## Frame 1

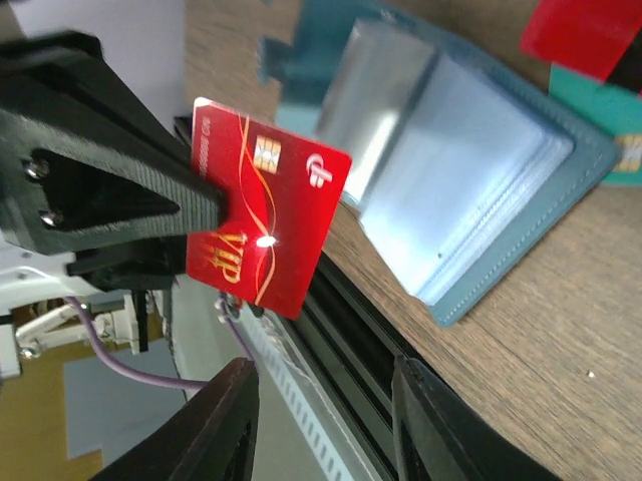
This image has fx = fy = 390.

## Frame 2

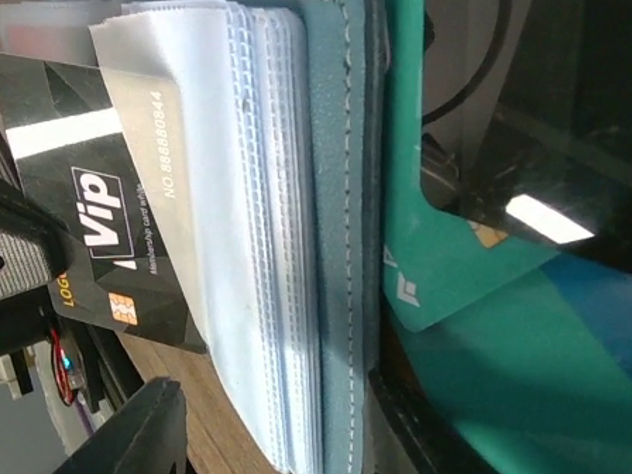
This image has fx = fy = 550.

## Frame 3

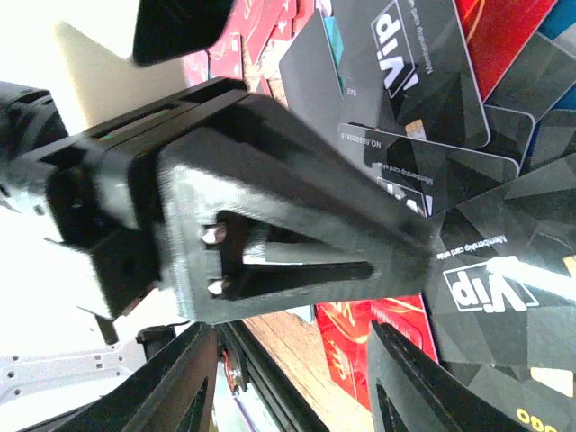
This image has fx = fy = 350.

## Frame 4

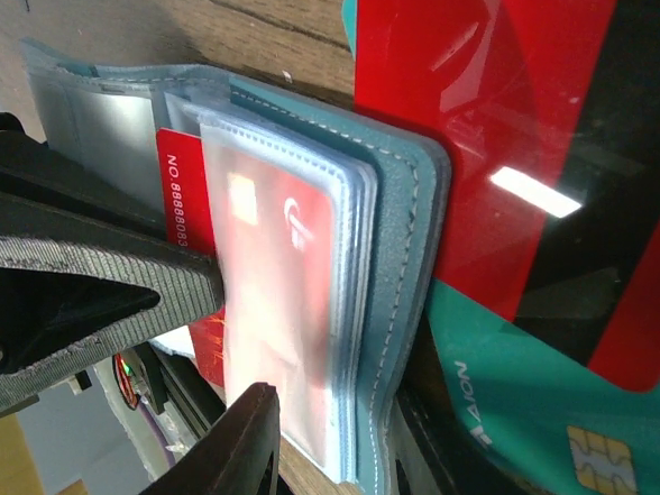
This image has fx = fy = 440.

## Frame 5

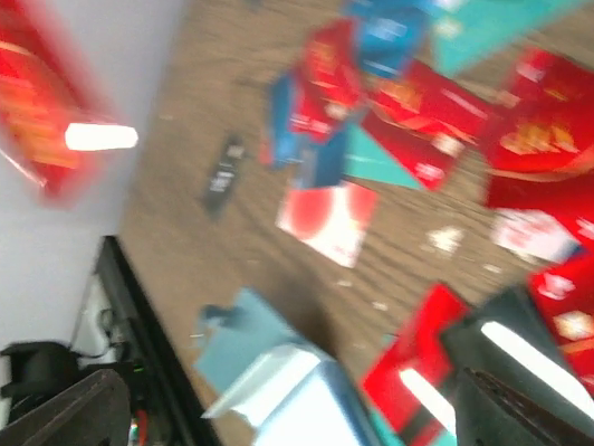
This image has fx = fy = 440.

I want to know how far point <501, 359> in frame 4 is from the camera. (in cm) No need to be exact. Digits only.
7
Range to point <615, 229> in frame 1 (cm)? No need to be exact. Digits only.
13
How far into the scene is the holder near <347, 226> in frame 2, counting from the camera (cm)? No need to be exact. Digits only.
8
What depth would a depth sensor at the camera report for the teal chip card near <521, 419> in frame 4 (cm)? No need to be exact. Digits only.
7
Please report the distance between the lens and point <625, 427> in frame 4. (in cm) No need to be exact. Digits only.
6
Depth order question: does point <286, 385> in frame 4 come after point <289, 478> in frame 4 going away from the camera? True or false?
false
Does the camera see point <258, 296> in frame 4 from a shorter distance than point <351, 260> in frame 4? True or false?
false
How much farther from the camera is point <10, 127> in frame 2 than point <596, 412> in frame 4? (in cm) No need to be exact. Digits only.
8
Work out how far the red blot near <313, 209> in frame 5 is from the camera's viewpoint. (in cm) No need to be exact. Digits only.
33
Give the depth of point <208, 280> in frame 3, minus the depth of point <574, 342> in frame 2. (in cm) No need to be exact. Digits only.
5
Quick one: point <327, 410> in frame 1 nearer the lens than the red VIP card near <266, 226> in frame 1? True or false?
false
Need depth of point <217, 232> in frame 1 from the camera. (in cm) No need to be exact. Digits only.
16
